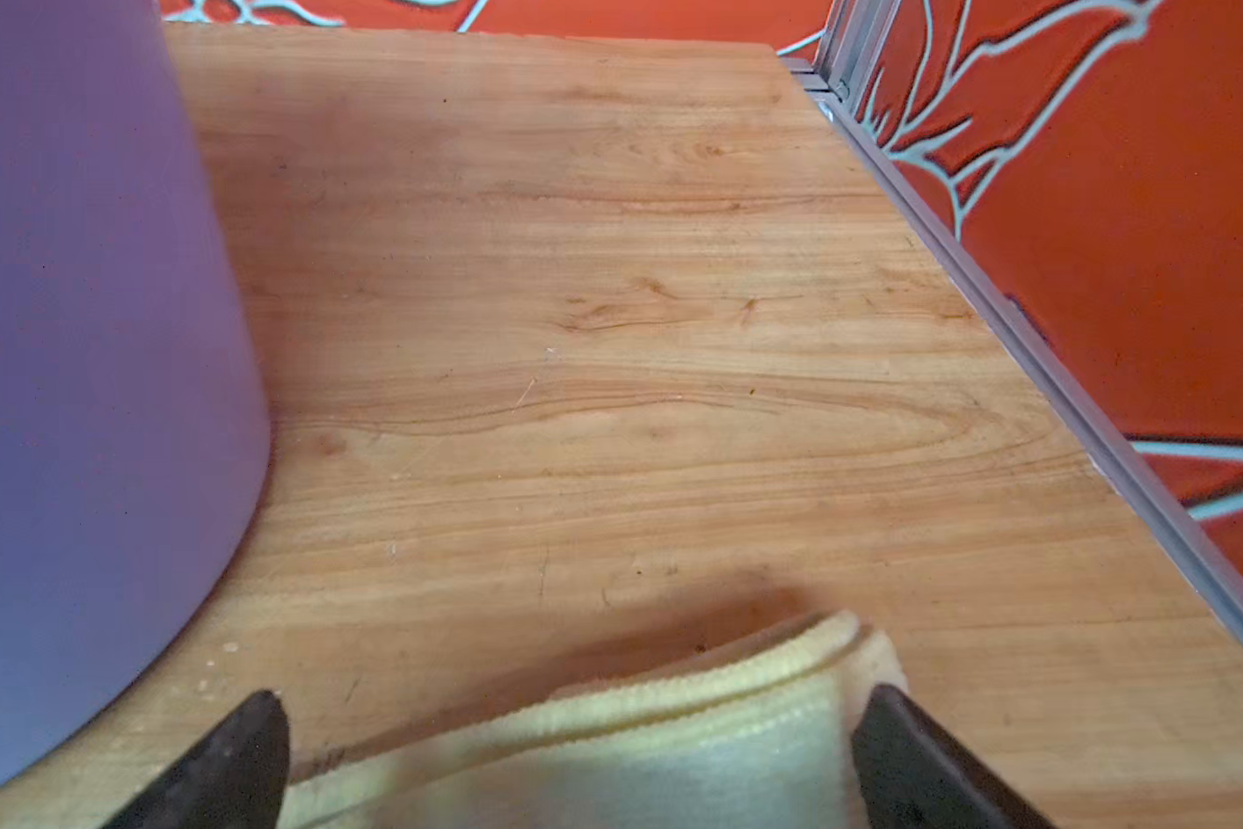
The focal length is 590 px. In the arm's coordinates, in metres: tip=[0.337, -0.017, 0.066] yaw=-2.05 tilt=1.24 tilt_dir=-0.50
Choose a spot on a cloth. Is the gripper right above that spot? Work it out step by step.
Cloth: at (655, 798)
Where the gripper would land: (571, 766)
Offset right in the image ≈ 0.015 m
Offset up in the image ≈ -0.003 m
Image right, in the arm's axes = (cos(yaw), sin(yaw)) = (cos(-2.05), sin(-2.05)) = (-0.461, -0.887)
Image up, in the arm's axes = (-sin(yaw), cos(yaw)) = (0.887, -0.461)
Move = offset right * image right + offset up * image up = 0.015 * (-0.461, -0.887) + (-0.003) * (0.887, -0.461) = (-0.010, -0.012) m
Goal = tip + move = (0.337, -0.017) + (-0.010, -0.012) = (0.327, -0.029) m
Distance to move = sqrt((-0.010)^2 + (-0.012)^2) = 0.016 m
Lined up (within 0.02 m)? 0.016 < 0.02, so yes
